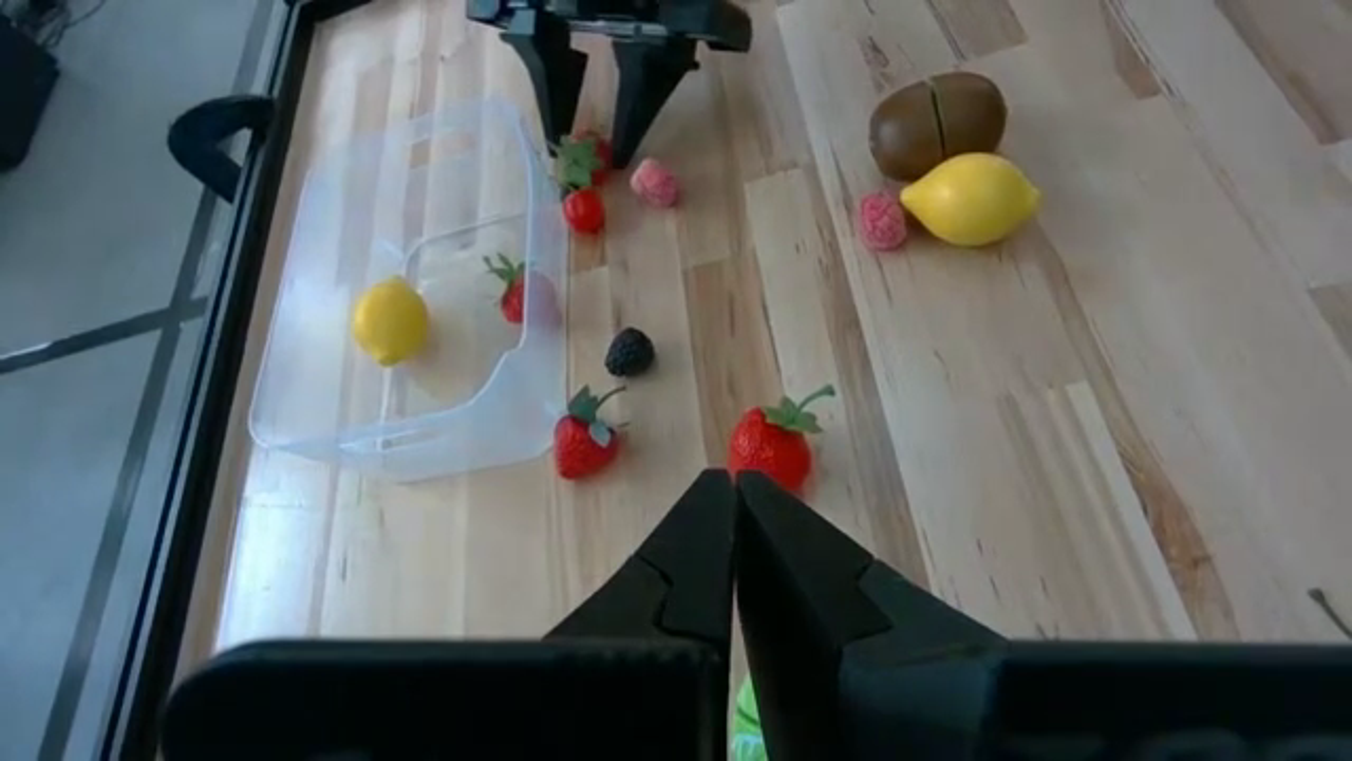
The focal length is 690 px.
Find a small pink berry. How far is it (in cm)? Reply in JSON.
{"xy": [879, 208], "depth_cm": 34.1}
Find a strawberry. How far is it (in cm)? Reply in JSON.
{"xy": [767, 451], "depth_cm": 29.3}
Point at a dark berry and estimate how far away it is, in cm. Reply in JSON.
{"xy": [630, 356], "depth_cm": 35.0}
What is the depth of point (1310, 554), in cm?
24.4
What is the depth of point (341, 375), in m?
0.42
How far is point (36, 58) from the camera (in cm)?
263.8
